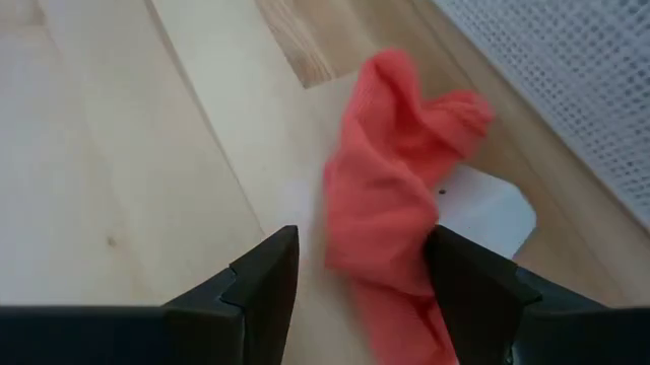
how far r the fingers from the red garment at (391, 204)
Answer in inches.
0.7 inches.
